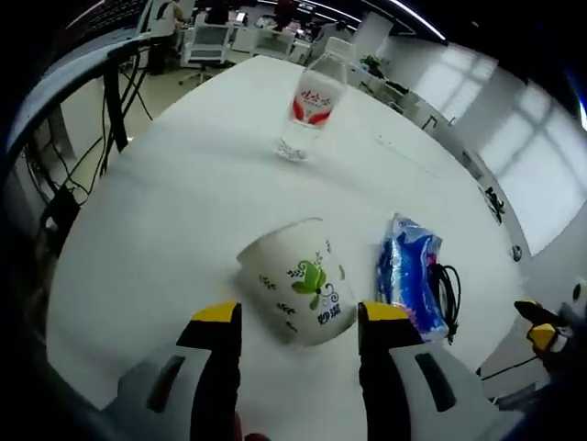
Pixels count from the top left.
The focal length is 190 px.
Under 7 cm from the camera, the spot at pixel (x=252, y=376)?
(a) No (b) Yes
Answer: a
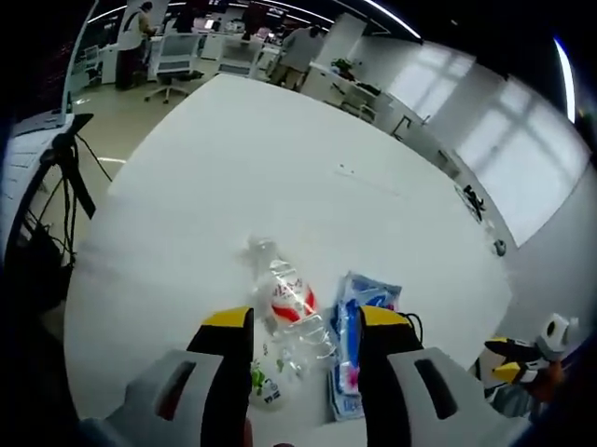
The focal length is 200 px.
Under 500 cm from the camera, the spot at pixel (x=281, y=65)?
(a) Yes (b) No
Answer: a
